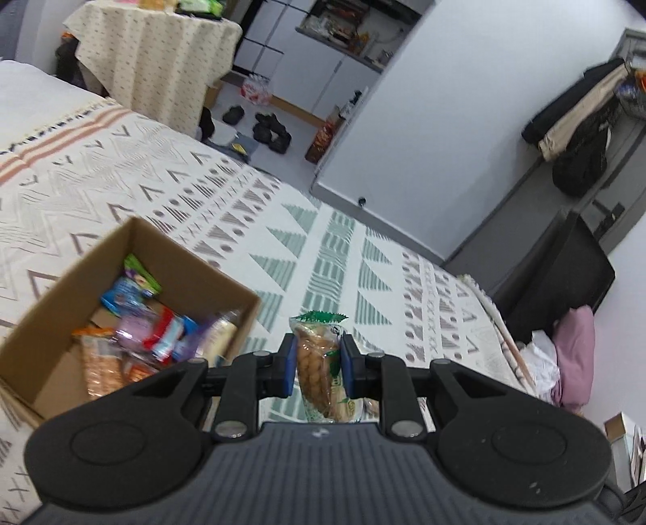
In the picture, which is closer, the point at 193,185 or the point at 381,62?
the point at 193,185

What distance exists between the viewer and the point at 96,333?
215mm

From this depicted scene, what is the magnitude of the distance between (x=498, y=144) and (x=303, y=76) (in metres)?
1.743

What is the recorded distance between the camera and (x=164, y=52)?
21.83 inches

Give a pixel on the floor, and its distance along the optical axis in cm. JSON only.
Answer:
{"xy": [299, 162], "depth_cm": 177.8}

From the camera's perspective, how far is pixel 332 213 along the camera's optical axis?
618mm

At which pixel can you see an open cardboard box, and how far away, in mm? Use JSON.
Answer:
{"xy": [133, 307], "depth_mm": 250}

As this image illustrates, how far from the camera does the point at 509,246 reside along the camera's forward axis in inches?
48.83

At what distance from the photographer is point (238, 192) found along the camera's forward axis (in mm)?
528

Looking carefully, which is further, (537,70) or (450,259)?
(450,259)

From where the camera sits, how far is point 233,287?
0.256 m

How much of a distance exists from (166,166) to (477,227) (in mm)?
1595

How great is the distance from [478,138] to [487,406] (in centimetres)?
155.5

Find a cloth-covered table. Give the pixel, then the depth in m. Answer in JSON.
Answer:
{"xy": [154, 53], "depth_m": 0.541}

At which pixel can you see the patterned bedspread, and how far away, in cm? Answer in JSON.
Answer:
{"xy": [323, 250], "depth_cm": 52.5}

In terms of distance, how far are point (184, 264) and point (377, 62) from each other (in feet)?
9.400

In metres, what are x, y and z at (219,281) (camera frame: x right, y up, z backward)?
(-0.089, -0.011, -0.256)

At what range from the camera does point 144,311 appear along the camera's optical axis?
25.6cm

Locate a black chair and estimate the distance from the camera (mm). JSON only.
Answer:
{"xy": [557, 279], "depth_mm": 608}

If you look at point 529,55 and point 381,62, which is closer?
point 529,55

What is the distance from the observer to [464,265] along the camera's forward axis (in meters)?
1.549

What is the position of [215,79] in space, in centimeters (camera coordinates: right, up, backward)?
(-33.3, 61.0, -78.4)
